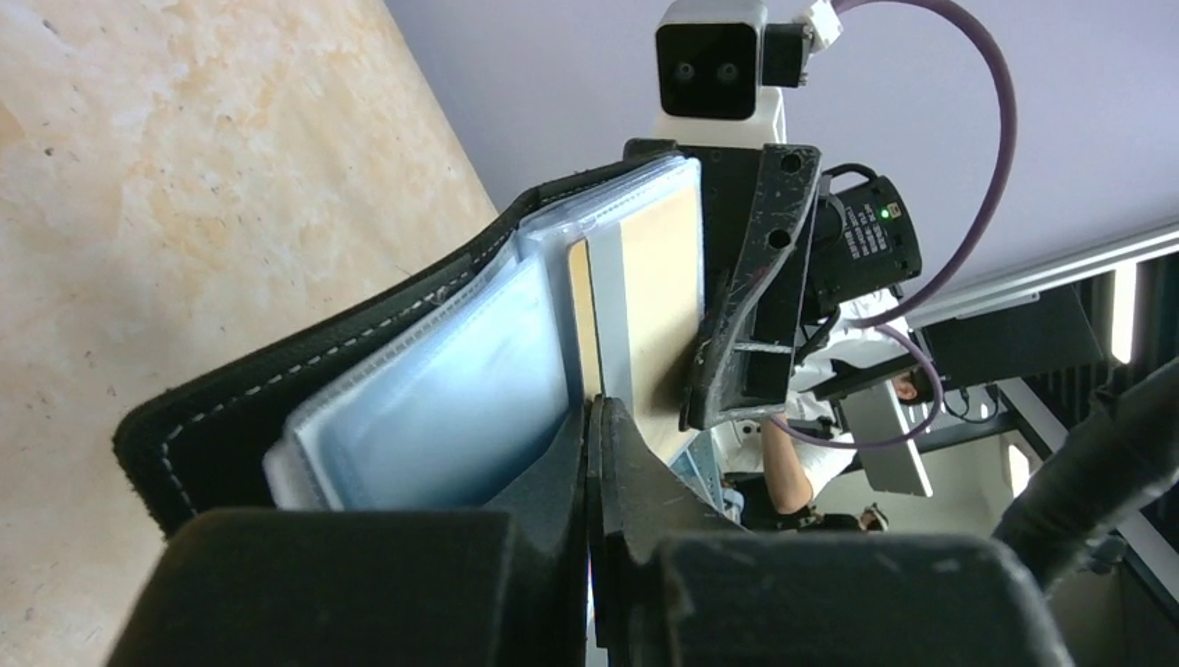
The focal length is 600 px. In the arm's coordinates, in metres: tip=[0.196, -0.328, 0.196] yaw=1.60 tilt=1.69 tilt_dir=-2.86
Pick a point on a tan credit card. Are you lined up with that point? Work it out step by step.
Tan credit card: at (659, 305)
Where the gripper would land, going straight down: (88, 594)
Gap right in the image ≈ -0.004 m
Gap up in the image ≈ 0.032 m
Image right, in the arm's axes = (cos(yaw), sin(yaw)) = (cos(1.60), sin(1.60)) = (-0.029, 1.000)
Image up, in the arm's axes = (-sin(yaw), cos(yaw)) = (-1.000, -0.029)
Move = gap right · image right + gap up · image up = -0.004 · (-0.029, 1.000) + 0.032 · (-1.000, -0.029) = (-0.032, -0.005) m
Goal = tip + move = (0.196, -0.328) + (-0.032, -0.005) = (0.164, -0.333) m
Length of the move = √((-0.032)² + (-0.005)²) = 0.032 m
Lined up (within 0.02 m)? 0.032 ≥ 0.02, so no
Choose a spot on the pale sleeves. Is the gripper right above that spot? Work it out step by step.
Pale sleeves: at (431, 402)
Where the gripper would land, going straight down: (88, 594)
Gap right in the image ≈ -0.039 m (as if seen from straight overhead; perspective puts the point's pixel right of the landing spot)
Gap up in the image ≈ -0.030 m (as if seen from straight overhead; perspective puts the point's pixel above the landing spot)
Image right, in the arm's axes = (cos(yaw), sin(yaw)) = (cos(1.60), sin(1.60)) = (-0.029, 1.000)
Image up, in the arm's axes = (-sin(yaw), cos(yaw)) = (-1.000, -0.029)
Move = gap right · image right + gap up · image up = -0.039 · (-0.029, 1.000) + (-0.030) · (-1.000, -0.029) = (0.031, -0.038) m
Goal = tip + move = (0.196, -0.328) + (0.031, -0.038) = (0.227, -0.366) m
Length of the move = √(0.031² + (-0.038)²) = 0.049 m
Lined up (within 0.02 m)? 0.049 ≥ 0.02, so no
